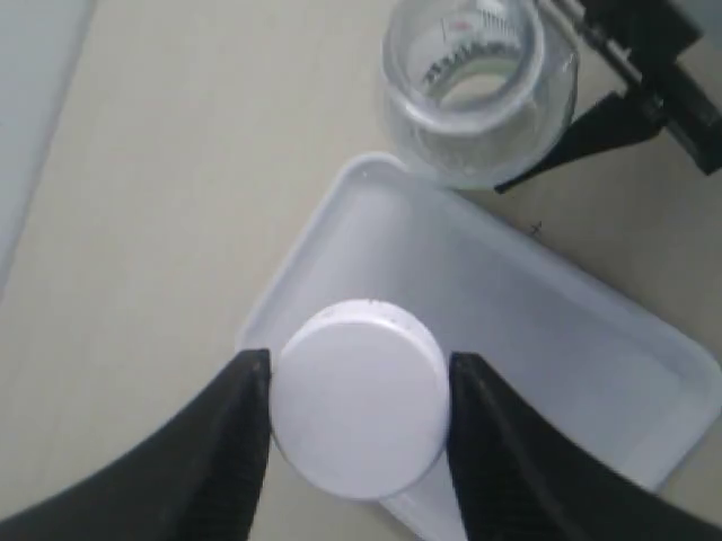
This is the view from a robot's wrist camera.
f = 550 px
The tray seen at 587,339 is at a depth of 13 in.
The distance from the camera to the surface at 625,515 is 3 in.
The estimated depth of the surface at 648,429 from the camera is 12 in.
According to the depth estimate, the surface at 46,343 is 18 in from the camera.
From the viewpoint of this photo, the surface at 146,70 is 16 in away.
